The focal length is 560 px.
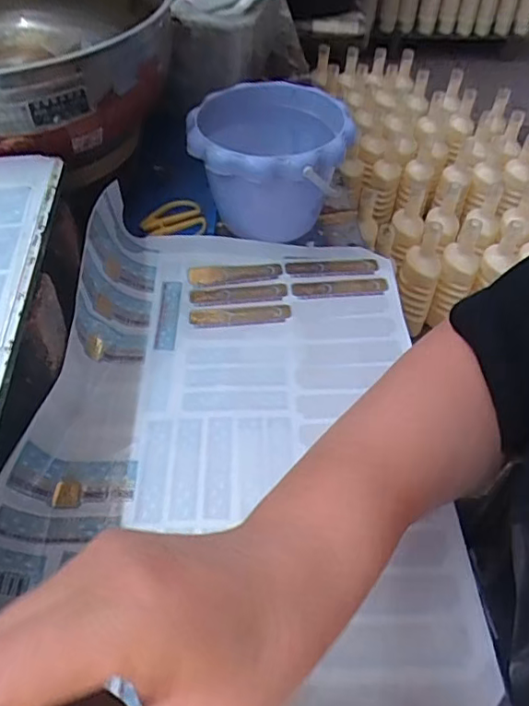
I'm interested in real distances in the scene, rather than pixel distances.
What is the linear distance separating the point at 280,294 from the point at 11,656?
42.4 cm

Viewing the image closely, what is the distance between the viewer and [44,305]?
376 mm

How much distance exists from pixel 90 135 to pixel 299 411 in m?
0.288

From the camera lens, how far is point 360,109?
5.933 feet

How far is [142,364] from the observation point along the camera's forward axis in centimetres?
48.0

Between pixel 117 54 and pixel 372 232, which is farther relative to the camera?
pixel 372 232

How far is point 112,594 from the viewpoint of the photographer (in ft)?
0.510

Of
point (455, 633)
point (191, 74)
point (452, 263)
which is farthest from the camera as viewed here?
point (452, 263)

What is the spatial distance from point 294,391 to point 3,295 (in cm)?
23.1

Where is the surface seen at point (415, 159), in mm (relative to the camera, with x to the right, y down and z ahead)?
(415, -531, 1539)

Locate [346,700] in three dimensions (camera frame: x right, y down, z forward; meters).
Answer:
(0.047, 0.200, 0.321)

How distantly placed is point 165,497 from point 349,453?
18.8 centimetres

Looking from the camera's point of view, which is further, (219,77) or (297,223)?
(219,77)

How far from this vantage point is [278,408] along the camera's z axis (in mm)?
450

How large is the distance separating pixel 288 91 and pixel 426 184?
0.997 meters

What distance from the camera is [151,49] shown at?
18.57 inches

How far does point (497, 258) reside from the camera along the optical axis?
114.9 centimetres

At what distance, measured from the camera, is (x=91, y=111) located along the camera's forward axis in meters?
0.449

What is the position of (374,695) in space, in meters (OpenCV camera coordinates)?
(0.064, 0.199, 0.324)

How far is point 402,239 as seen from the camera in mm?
1192

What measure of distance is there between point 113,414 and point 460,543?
0.896 ft

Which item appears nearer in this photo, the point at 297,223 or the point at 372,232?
the point at 297,223

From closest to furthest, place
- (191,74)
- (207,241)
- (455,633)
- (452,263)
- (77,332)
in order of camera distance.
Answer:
(455,633)
(77,332)
(207,241)
(191,74)
(452,263)
